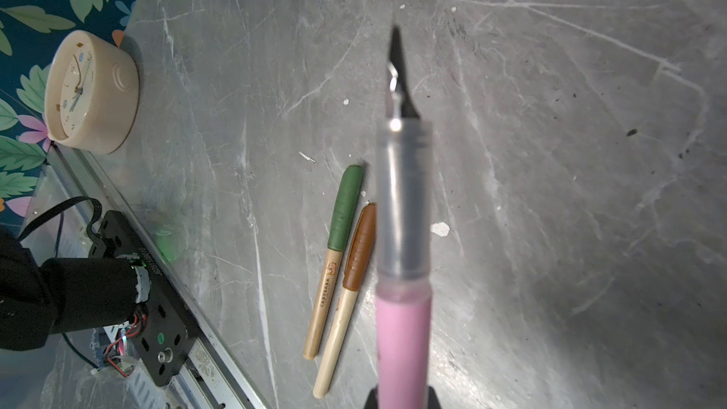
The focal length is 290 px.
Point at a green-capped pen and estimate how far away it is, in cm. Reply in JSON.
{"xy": [353, 175], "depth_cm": 20.0}
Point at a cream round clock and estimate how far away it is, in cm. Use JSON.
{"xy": [92, 81], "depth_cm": 30.8}
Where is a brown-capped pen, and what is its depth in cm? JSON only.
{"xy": [365, 230], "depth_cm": 19.5}
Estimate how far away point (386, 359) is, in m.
0.068
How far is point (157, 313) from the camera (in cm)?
28.1
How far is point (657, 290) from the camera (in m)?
0.141
